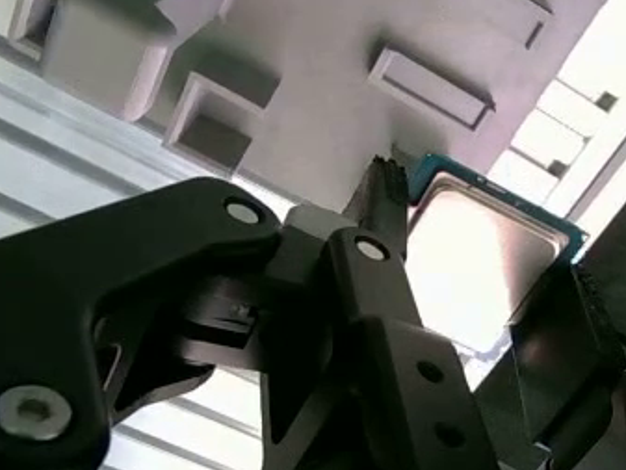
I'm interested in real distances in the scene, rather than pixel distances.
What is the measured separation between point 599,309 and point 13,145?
0.332m

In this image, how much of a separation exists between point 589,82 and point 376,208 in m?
0.249

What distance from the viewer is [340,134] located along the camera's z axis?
0.359 meters

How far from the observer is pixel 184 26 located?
27.4 cm

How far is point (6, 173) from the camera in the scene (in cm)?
40.0

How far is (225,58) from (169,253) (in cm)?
26.6

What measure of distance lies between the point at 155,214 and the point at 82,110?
0.296m

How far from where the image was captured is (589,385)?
0.396 ft

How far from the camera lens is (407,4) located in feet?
1.072

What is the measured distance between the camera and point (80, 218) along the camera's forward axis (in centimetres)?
9.6

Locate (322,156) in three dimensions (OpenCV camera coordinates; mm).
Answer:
(5, -37, 366)

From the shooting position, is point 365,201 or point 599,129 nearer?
point 365,201

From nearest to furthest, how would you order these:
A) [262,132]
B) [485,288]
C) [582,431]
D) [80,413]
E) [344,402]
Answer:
[80,413] → [344,402] → [582,431] → [485,288] → [262,132]

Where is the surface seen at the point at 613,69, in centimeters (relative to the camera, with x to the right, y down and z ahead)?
(14.0, -7.8, 33.4)

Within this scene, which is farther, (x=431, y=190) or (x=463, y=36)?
(x=463, y=36)

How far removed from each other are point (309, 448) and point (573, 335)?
61 millimetres

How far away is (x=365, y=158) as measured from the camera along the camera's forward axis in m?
0.362

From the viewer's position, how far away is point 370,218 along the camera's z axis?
0.127m

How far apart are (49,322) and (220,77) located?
260 mm

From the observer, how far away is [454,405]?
0.082m

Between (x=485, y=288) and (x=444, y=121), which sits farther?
(x=444, y=121)

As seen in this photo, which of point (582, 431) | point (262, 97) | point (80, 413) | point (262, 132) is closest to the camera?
point (80, 413)

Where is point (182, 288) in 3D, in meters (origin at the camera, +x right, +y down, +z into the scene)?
(-0.017, 0.007, 0.101)
